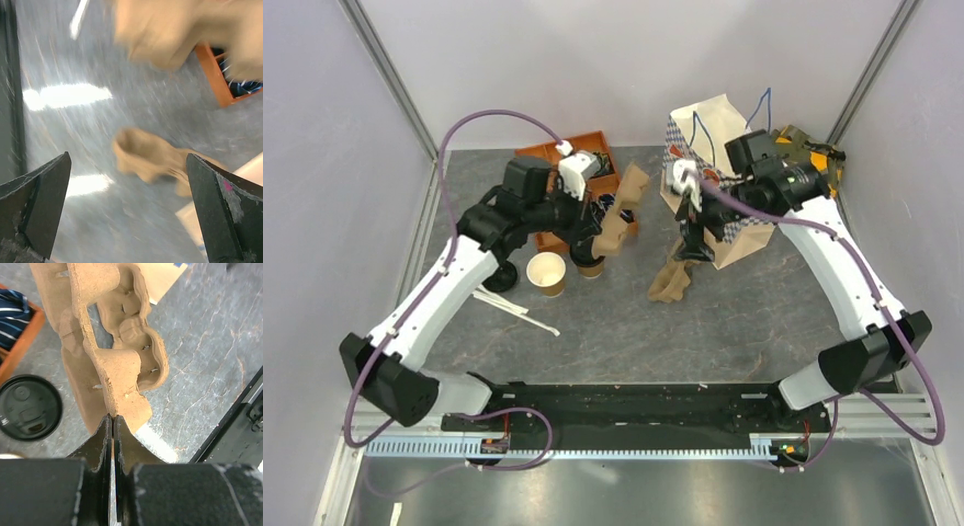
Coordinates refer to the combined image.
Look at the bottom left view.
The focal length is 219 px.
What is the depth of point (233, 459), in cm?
46.7
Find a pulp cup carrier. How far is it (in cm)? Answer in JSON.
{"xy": [121, 366], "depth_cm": 15.6}
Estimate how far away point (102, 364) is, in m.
0.143
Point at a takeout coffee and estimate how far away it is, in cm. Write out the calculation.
Location: (28, 407)
Edges: (10, 437), (45, 379)
Apparent span = √((45 − 10)² + (437 − 379)²) = 68 px
Actual span ≈ 8.4 cm
Depth = focal length × actual span / apparent span = 219 × 8.4 / 68 = 27.1 cm
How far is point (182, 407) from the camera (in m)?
0.448
